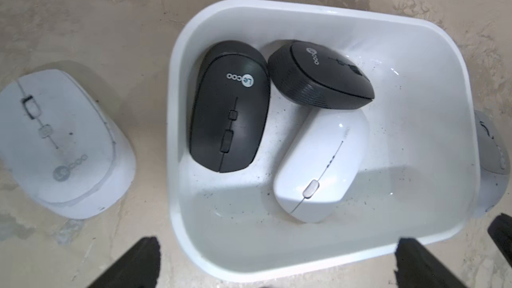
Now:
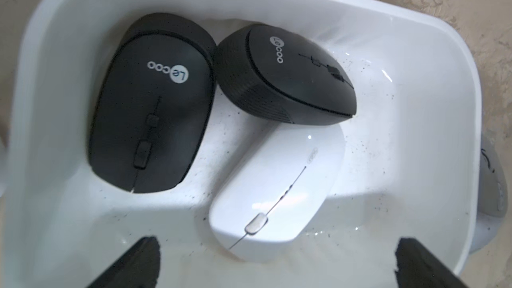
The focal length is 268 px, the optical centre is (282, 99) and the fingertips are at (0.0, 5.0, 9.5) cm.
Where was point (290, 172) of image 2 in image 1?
[331, 146]
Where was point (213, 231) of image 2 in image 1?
[278, 199]
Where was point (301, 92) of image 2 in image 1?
[334, 83]
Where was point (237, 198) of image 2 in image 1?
[293, 171]
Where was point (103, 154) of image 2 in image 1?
[200, 144]
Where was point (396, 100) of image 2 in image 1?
[404, 90]
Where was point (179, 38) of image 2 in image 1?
[244, 56]
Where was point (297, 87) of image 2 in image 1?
[331, 80]
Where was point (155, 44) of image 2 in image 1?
[230, 62]
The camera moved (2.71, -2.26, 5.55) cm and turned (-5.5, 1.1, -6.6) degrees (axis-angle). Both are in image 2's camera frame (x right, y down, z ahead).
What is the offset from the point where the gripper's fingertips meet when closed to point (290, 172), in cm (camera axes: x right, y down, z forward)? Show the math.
In image 1: (331, 146)
Lens distortion: small
Corrected for the turn = (331, 146) rotated by (5.5, -1.1, 6.6) degrees = (321, 125)
Parallax in y = 125 - 172 = -47 px
Pixels from centre = 125 - 99 = 26 px
Depth = (focal length · move down - pixels from centre · move ahead) / parallax = (268 · (-2.26) - 26 · 5.55) / (-47) = (-605.68 - 144.3) / (-47) = -749.98 / (-47) = 16.0 cm
Right of the camera ≈ 0.5 cm
Down from the camera ≈ 4.1 cm
Offset = (right, down, depth) - fingertips = (0.5, 4.1, 16.0) - (0.0, 5.0, 9.5) = (0.5, -0.9, 6.5) cm
Between the fingers? no
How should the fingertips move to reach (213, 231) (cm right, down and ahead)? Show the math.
In image 1: (278, 199)
Lens distortion: small
Corrected for the turn = (278, 199) rotated by (5.5, -1.1, 6.6) degrees = (263, 169)
Parallax in y = 169 - 231 = -62 px
Pixels from centre = 169 - 99 = 70 px
Depth = (focal length · move down - pixels from centre · move ahead) / parallax = (268 · (-2.26) - 70 · 5.55) / (-62) = (-605.68 - 388.5) / (-62) = -994.18 / (-62) = 16.0 cm
Right of the camera ≈ -4.1 cm
Down from the camera ≈ 7.4 cm
Offset = (right, down, depth) - fingertips = (-4.1, 7.4, 16.0) - (0.0, 5.0, 9.5) = (-4.1, 2.4, 6.5) cm
Between the fingers? no
